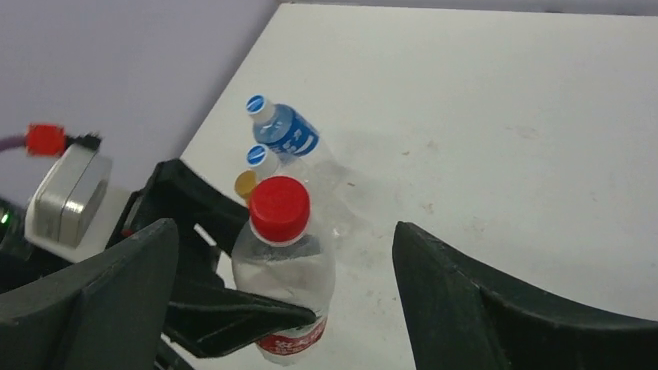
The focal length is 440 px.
Operator: Of the red cap @ (279, 200) and the blue-labelled bottle @ (282, 130), which has the smaller depth?
Robot: red cap
Operator: What's the depth to the blue-and-white bottle cap @ (262, 160) in inches? Round it. Digits only.
Robot: 19
Operator: is the red cap @ (279, 200) thinner than 0.8 inches across
Yes or no?
Robot: No
